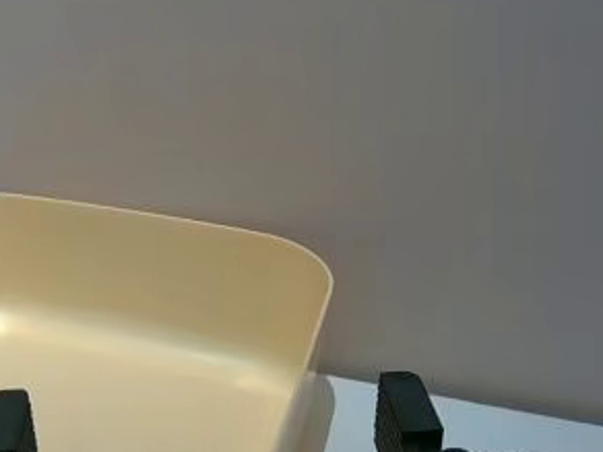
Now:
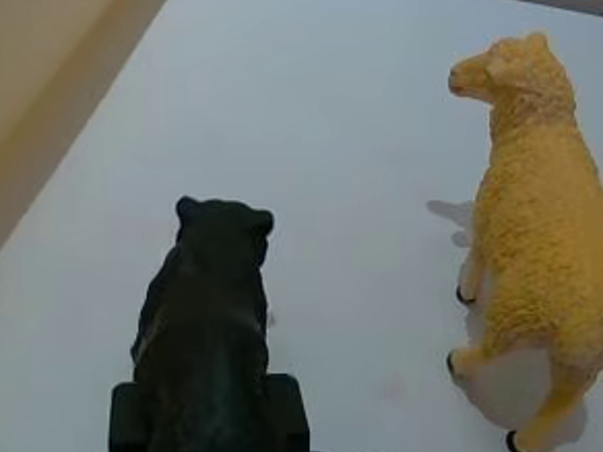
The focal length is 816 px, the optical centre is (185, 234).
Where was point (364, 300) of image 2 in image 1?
out of view
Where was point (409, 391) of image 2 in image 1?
out of view
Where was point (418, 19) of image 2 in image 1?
[531, 449]
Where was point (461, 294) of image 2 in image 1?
out of view
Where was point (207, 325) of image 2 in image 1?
out of view
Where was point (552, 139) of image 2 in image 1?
out of view
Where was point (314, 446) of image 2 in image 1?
out of view
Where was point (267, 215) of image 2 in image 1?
out of view
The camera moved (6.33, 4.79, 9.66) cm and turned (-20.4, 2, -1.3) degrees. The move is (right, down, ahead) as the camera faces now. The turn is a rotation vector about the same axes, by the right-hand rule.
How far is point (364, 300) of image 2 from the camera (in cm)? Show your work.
Same point in image 1: out of view, so can't triangulate
Depth: about 21.7 cm
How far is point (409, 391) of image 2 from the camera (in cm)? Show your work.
Same point in image 1: out of view, so can't triangulate
Depth: about 19.6 cm
